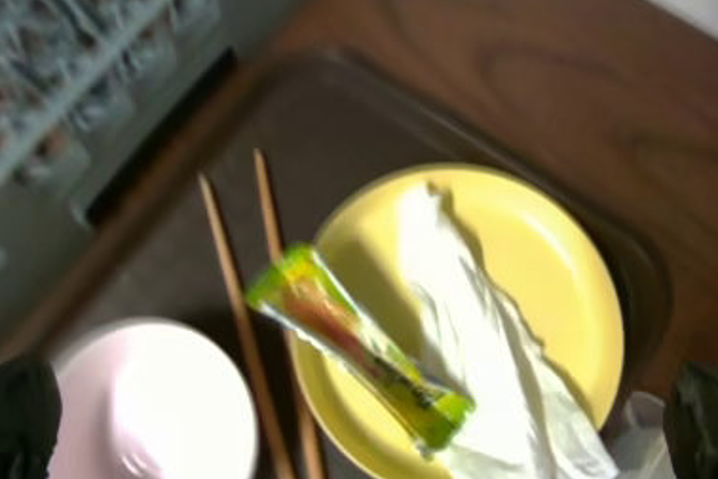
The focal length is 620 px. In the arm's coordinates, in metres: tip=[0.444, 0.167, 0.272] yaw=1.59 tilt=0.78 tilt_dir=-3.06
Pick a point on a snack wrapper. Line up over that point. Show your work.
Snack wrapper: at (297, 293)
Spot straight below the gripper: (385, 411)
Offset right in the picture ≈ -0.048 m
Offset up in the picture ≈ 0.062 m
Picture right, in the arm's axes = (cos(yaw), sin(yaw)) = (cos(1.59), sin(1.59)) = (-0.019, 1.000)
Picture up, in the arm's axes = (-sin(yaw), cos(yaw)) = (-1.000, -0.019)
Move = offset right · picture right + offset up · picture up = -0.048 · (-0.019, 1.000) + 0.062 · (-1.000, -0.019) = (-0.061, -0.049) m
Goal = tip + move = (0.444, 0.167) + (-0.061, -0.049) = (0.383, 0.118) m
Distance to move = √((-0.061)² + (-0.049)²) = 0.078 m
Lined up already (within 0.02 m)? 0.078 ≥ 0.02, so no
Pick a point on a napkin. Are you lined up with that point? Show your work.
Napkin: at (525, 459)
Spot straight below the gripper: (385, 411)
Offset right in the picture ≈ 0.072 m
Offset up in the picture ≈ -0.022 m
Picture right, in the arm's axes = (cos(yaw), sin(yaw)) = (cos(1.59), sin(1.59)) = (-0.019, 1.000)
Picture up, in the arm's axes = (-sin(yaw), cos(yaw)) = (-1.000, -0.019)
Move = offset right · picture right + offset up · picture up = 0.072 · (-0.019, 1.000) + (-0.022) · (-1.000, -0.019) = (0.021, 0.072) m
Goal = tip + move = (0.444, 0.167) + (0.021, 0.072) = (0.465, 0.239) m
Distance to move = √(0.021² + 0.072²) = 0.075 m
Lined up (within 0.02 m)? 0.075 ≥ 0.02, so no
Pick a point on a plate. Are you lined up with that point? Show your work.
Plate: at (538, 253)
Spot straight below the gripper: (385, 411)
Offset right in the picture ≈ 0.094 m
Offset up in the picture ≈ 0.090 m
Picture right, in the arm's axes = (cos(yaw), sin(yaw)) = (cos(1.59), sin(1.59)) = (-0.019, 1.000)
Picture up, in the arm's axes = (-sin(yaw), cos(yaw)) = (-1.000, -0.019)
Move = offset right · picture right + offset up · picture up = 0.094 · (-0.019, 1.000) + 0.090 · (-1.000, -0.019) = (-0.092, 0.092) m
Goal = tip + move = (0.444, 0.167) + (-0.092, 0.092) = (0.352, 0.259) m
Distance to move = √((-0.092)² + 0.092²) = 0.130 m
Lined up (within 0.02 m)? 0.130 ≥ 0.02, so no
